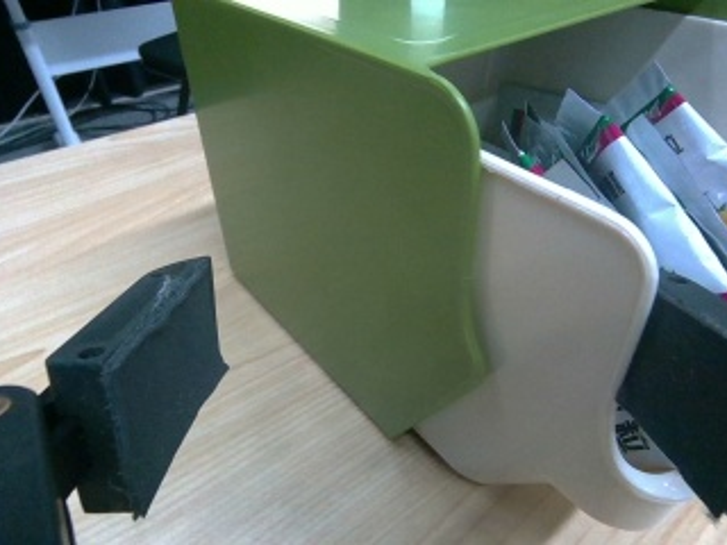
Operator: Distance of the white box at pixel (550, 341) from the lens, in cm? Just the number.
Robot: 9.2
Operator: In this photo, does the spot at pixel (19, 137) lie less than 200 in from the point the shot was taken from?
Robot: Yep.
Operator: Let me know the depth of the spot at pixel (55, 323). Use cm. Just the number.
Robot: 21.8
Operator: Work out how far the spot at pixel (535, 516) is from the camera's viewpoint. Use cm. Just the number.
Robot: 15.5
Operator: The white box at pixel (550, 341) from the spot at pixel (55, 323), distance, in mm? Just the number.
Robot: 213
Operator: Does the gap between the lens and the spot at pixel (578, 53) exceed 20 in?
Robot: Nope.
